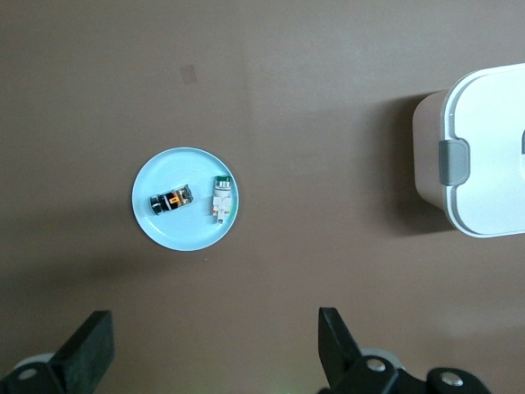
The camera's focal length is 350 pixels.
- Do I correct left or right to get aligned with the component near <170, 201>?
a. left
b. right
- a. left
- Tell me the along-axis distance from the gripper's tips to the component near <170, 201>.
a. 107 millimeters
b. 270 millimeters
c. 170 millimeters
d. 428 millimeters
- d. 428 millimeters
